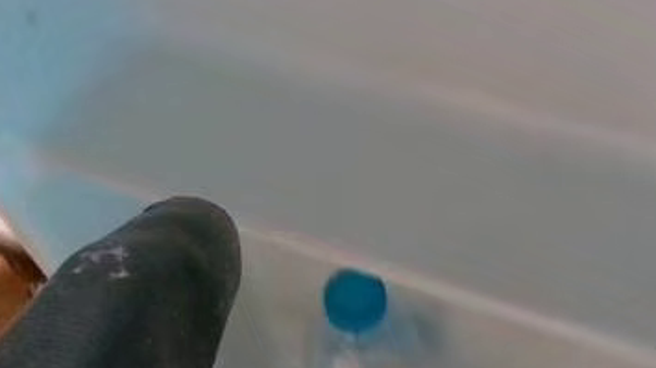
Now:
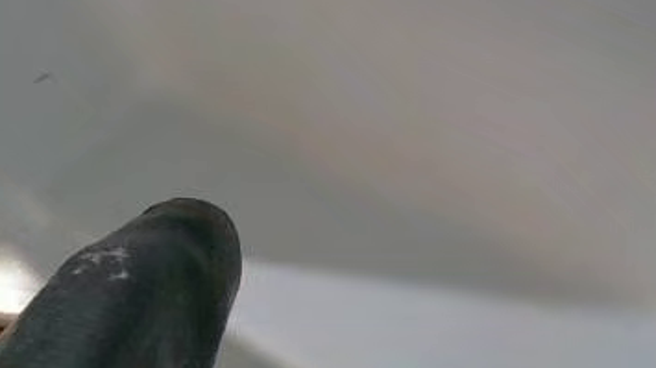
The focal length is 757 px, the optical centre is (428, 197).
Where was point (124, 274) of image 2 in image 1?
on the gripper
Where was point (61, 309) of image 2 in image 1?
on the gripper
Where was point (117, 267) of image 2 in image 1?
on the gripper
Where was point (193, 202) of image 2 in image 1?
on the gripper
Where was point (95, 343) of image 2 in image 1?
on the gripper
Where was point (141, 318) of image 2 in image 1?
on the gripper
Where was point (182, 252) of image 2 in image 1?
on the gripper
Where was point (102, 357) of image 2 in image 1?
on the gripper
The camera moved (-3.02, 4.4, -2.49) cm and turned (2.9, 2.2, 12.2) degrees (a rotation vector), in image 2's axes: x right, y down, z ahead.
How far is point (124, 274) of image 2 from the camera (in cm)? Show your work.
Same point in image 1: it moves with the camera, so can't triangulate
Depth by eye ≈ 7.3 cm
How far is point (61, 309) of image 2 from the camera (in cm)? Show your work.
Same point in image 1: it moves with the camera, so can't triangulate
Depth by eye ≈ 6.7 cm
